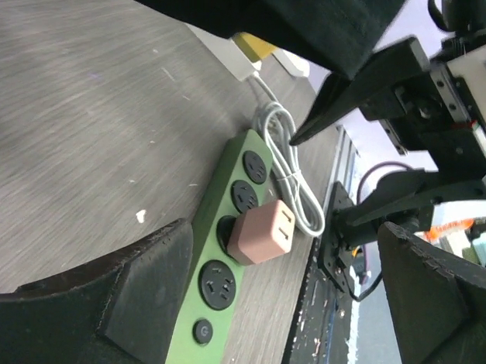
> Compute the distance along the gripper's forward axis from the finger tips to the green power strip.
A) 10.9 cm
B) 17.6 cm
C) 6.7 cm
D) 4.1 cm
A)
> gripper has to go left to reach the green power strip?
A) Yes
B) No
A)
